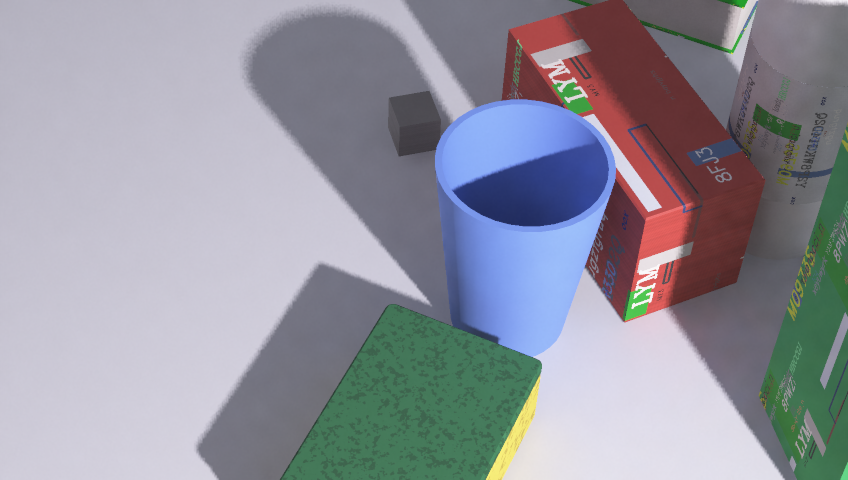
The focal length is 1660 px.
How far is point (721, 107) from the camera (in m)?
0.862
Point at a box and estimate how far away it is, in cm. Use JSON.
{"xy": [659, 152], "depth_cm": 73.8}
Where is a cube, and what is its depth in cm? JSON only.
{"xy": [414, 123], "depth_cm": 81.7}
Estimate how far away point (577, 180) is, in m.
0.725
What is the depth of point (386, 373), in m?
0.696
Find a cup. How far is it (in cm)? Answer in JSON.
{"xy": [519, 187], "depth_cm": 74.6}
